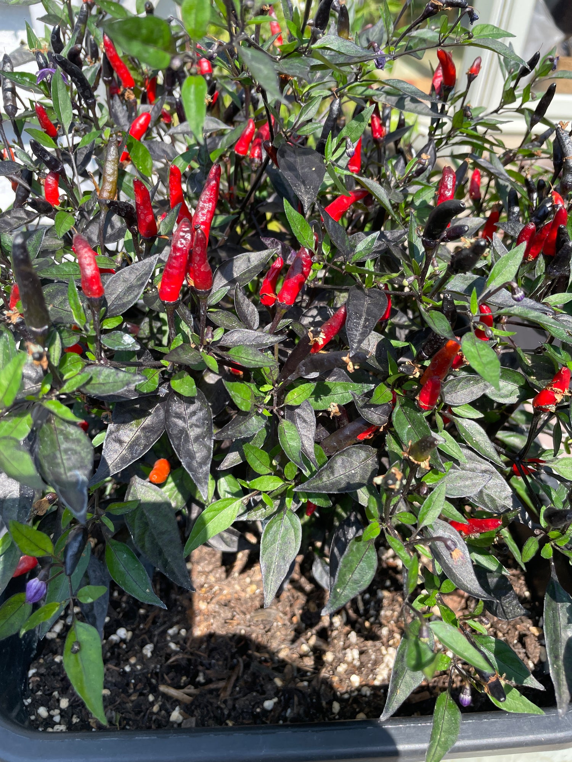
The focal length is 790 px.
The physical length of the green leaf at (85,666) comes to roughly 0.047 m.
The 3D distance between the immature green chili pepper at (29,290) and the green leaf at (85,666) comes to 0.164 m.
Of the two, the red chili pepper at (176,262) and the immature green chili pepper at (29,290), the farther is the red chili pepper.
